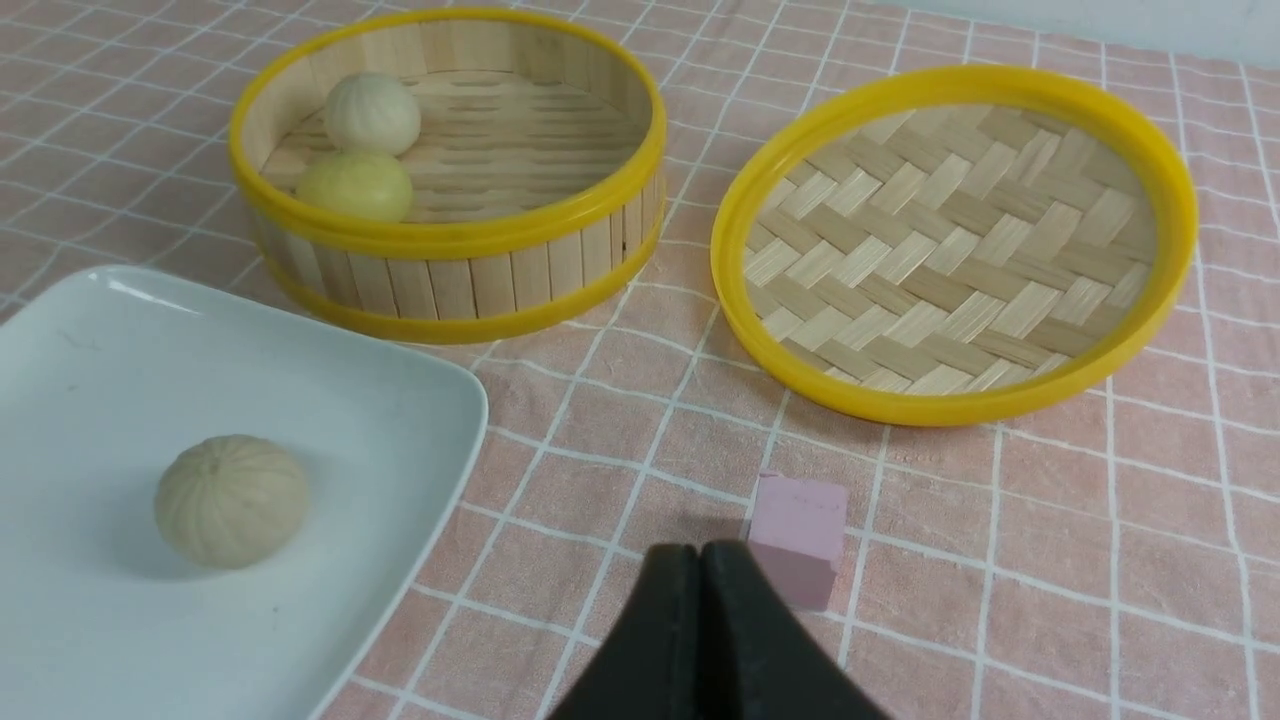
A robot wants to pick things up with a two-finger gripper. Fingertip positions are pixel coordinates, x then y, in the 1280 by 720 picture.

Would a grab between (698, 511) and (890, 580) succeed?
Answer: Yes

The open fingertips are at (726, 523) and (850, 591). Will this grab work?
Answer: Yes

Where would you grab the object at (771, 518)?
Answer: [[720, 541], [863, 568]]

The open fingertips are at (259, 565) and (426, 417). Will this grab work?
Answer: No

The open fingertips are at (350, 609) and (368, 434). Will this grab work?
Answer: No

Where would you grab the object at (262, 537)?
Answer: [[142, 566], [334, 472]]

